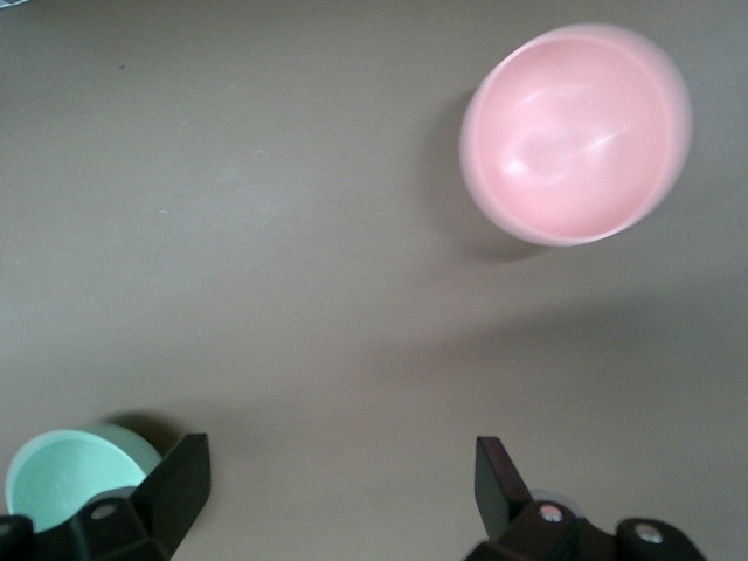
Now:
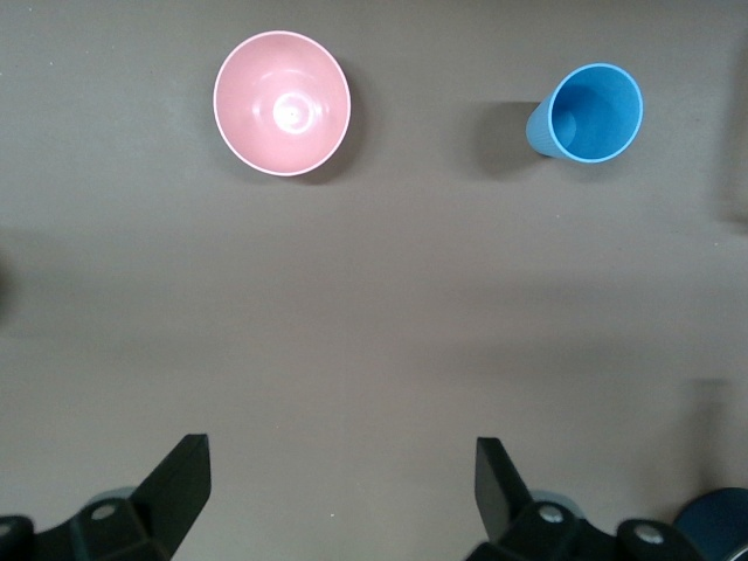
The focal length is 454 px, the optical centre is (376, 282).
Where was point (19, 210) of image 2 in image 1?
[212, 371]
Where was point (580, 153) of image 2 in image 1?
out of view
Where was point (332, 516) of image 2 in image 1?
out of view
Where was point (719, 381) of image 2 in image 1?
out of view
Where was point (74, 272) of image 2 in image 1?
[292, 434]
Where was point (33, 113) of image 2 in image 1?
[208, 247]
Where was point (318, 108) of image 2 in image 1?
[596, 130]
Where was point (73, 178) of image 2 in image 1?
[269, 314]
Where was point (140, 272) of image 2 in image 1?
[379, 416]
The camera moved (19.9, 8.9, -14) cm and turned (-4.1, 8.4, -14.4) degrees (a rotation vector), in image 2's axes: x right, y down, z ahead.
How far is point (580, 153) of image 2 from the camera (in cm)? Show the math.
Same point in image 1: out of view, so can't triangulate
Depth by eye ≈ 46.3 cm
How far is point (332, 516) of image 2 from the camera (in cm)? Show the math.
Same point in image 1: out of view, so can't triangulate
Depth by eye ≈ 59.6 cm
